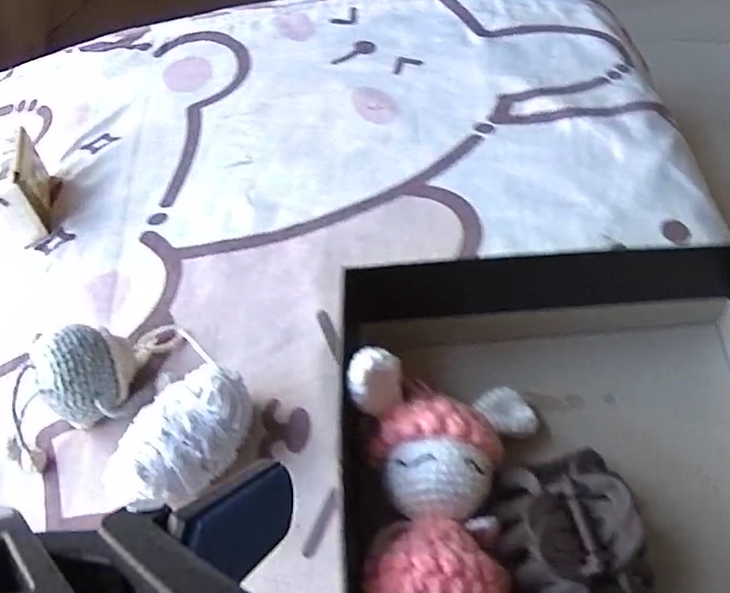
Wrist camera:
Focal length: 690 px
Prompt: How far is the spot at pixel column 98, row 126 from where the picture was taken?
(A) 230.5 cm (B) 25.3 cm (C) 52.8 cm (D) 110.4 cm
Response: C

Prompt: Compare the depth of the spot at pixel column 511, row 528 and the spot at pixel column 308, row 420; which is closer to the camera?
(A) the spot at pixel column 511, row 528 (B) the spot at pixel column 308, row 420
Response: A

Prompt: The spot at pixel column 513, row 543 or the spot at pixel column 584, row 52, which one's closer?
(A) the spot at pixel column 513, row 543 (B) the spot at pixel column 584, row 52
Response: A

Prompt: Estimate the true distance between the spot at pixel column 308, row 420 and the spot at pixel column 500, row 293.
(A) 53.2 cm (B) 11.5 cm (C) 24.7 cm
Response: B

